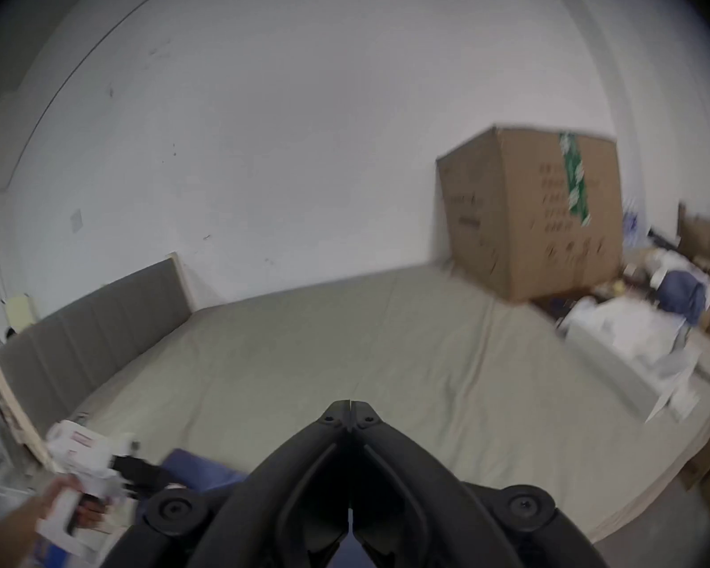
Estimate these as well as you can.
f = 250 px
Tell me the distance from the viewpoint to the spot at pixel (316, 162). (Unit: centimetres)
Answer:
113.5
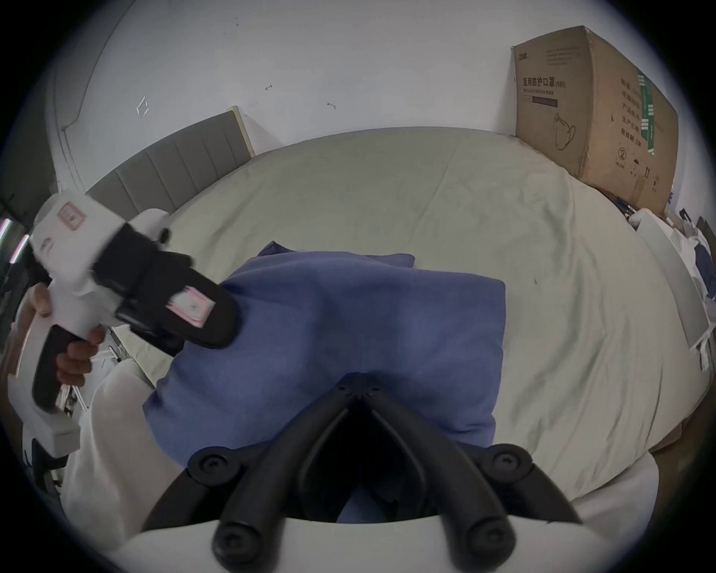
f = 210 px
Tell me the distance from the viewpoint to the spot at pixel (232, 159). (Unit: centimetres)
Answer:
94.8
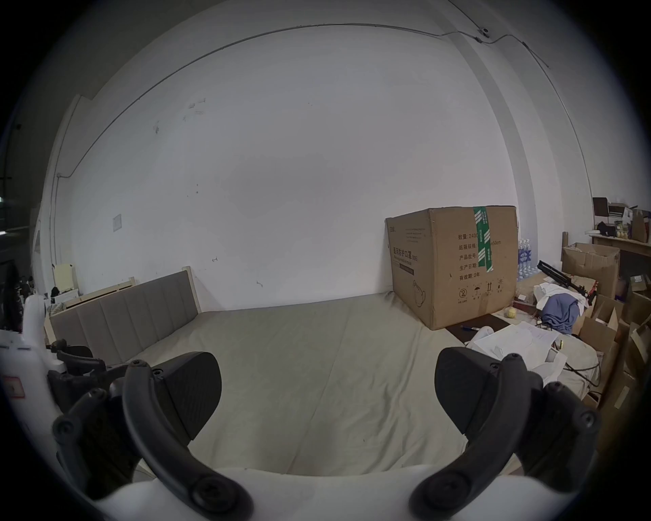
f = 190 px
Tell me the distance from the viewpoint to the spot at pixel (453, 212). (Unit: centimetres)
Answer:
62.8
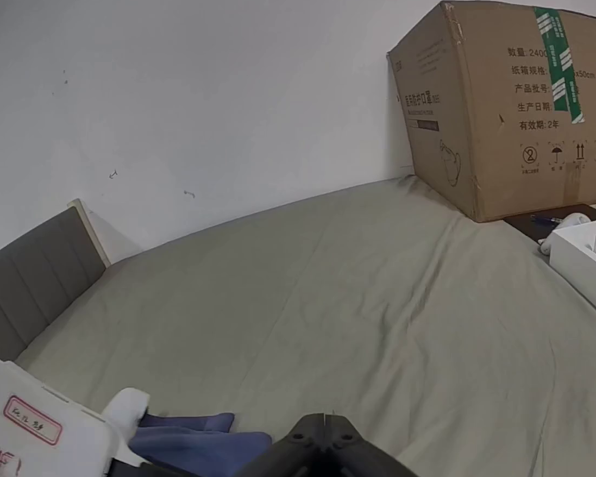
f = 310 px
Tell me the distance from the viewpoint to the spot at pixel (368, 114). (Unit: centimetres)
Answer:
113.9
